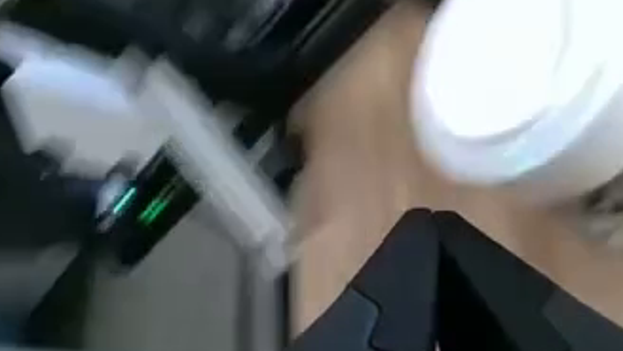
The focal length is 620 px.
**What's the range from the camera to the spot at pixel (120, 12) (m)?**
0.348 m.

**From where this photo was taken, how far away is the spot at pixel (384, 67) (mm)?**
324 mm.

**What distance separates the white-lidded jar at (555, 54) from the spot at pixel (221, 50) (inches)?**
12.0 in.

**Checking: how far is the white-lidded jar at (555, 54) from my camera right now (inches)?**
3.4 in.

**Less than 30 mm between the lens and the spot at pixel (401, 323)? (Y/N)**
N.

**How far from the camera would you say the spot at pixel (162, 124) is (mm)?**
361 mm.

